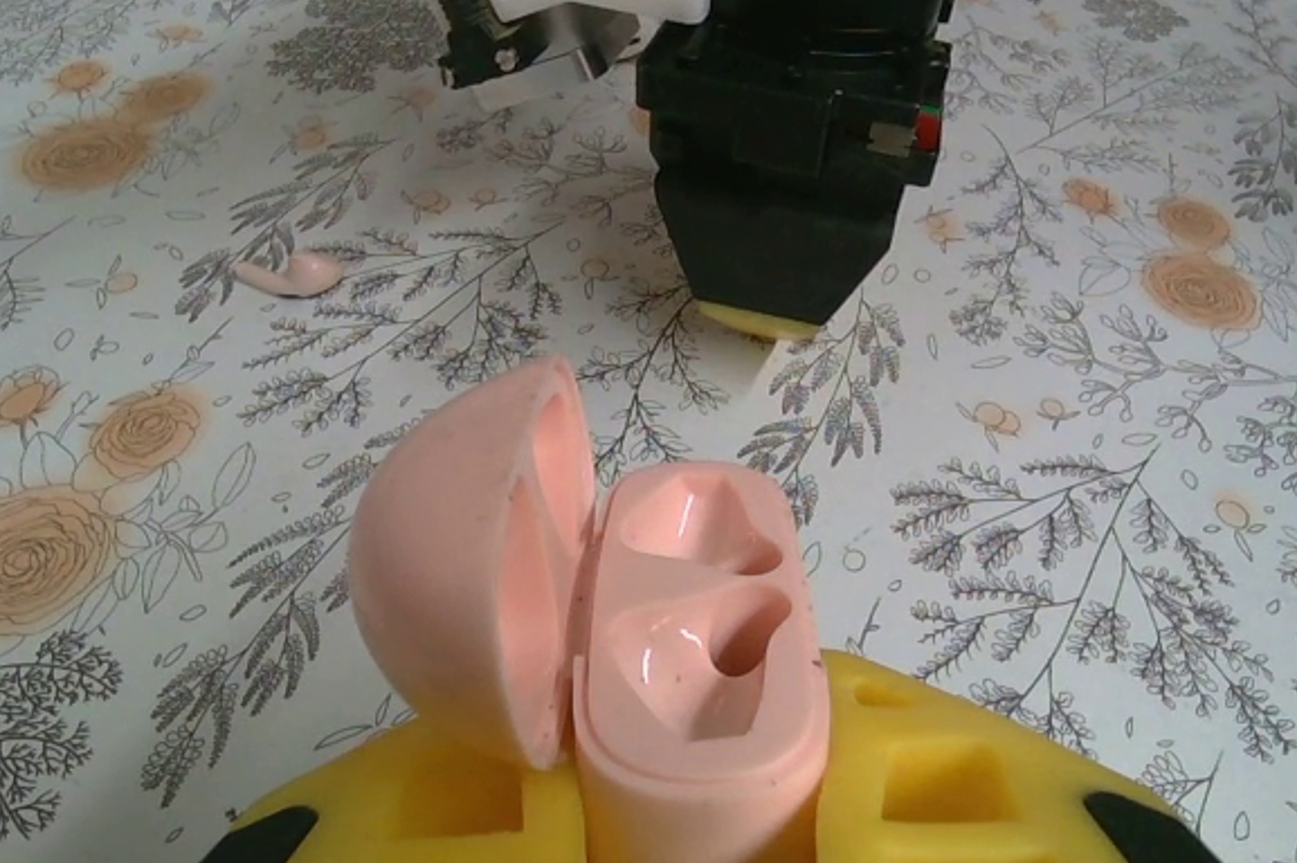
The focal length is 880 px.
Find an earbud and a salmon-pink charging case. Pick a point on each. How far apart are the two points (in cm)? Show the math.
Earbud: pixel (311, 270), depth ≈ 26.9 cm
Salmon-pink charging case: pixel (646, 634), depth ≈ 7.6 cm
Offset across the image ≈ 12.5 cm
Depth offset = 26.9 − 7.6 = 19.3 cm
Straight-line distance = √(offset across the image² + depth offset²) = √(12.5² + 19.3²) = 23.0 cm
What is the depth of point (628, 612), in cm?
7.7
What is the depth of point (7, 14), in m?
0.38
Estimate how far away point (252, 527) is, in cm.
22.0
